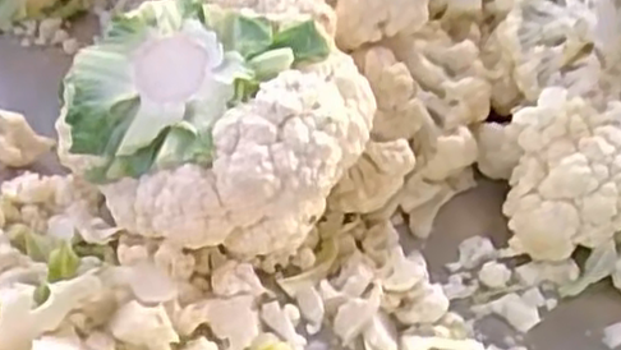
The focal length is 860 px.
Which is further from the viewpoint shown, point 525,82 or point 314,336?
point 525,82

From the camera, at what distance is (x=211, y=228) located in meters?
0.521

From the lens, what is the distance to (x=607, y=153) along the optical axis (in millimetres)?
594

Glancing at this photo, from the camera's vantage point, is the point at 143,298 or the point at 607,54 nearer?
the point at 143,298

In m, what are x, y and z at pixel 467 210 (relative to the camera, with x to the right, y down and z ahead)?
(0.124, 0.028, 0.696)

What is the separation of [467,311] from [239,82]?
0.749ft

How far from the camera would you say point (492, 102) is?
0.671 m

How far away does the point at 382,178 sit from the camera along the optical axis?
0.605 meters

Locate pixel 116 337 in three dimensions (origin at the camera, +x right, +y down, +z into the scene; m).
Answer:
(-0.118, 0.099, 0.514)

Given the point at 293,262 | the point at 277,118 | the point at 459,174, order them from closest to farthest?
1. the point at 277,118
2. the point at 293,262
3. the point at 459,174

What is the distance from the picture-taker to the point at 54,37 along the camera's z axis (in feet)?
2.314

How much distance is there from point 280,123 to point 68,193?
0.615 feet

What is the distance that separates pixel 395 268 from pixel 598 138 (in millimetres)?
162

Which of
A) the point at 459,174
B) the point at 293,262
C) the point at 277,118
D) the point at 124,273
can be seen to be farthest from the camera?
the point at 459,174

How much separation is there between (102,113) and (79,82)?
0.027 m

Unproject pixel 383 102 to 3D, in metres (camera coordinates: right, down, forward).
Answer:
(0.051, -0.050, 0.615)

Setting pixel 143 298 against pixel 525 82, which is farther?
pixel 525 82

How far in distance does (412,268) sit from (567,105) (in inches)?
6.02

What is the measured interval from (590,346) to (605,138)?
0.463 feet

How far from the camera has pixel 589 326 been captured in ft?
1.993

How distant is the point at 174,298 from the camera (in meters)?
0.534

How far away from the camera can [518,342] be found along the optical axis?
58.3 cm

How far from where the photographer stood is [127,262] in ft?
1.837
